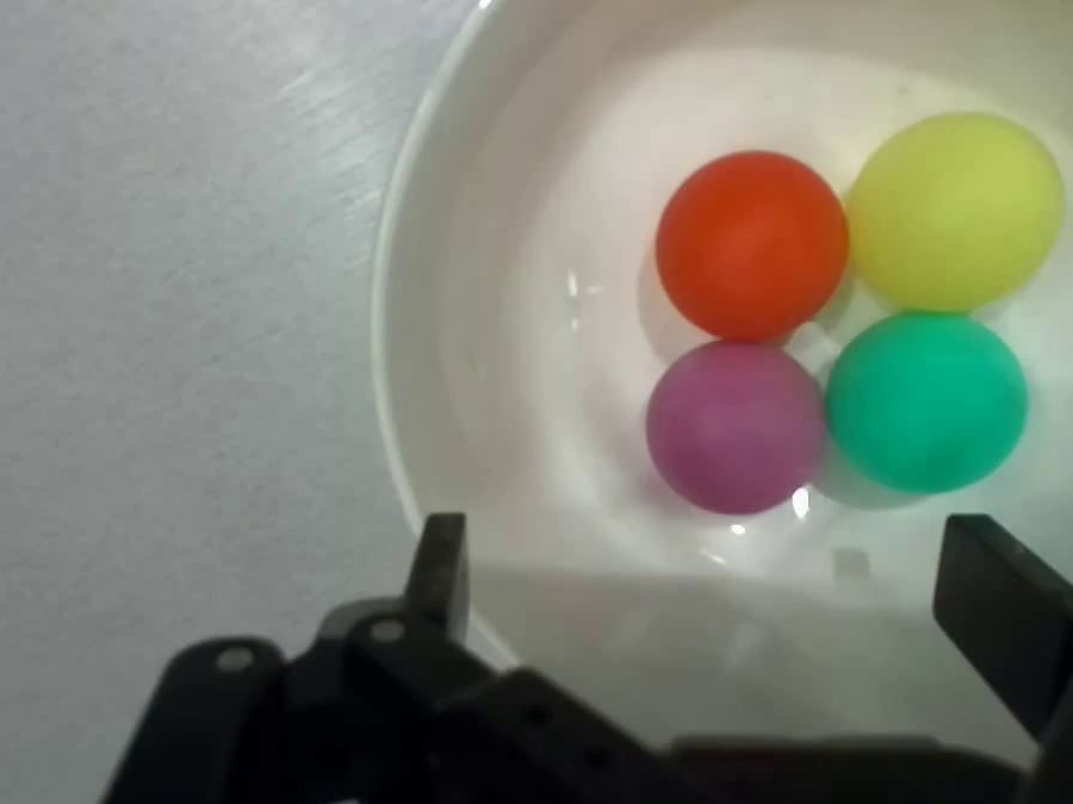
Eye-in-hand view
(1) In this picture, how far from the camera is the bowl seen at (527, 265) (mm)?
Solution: 189 mm.
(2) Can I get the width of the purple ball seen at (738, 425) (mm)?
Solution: 37 mm.
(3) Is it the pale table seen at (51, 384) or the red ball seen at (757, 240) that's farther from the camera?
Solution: The pale table.
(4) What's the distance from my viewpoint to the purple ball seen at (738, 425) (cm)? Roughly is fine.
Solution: 18 cm.
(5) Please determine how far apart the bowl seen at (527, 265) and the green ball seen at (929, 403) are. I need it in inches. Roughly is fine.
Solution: 3 in.
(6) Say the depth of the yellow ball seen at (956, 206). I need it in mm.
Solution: 170 mm.
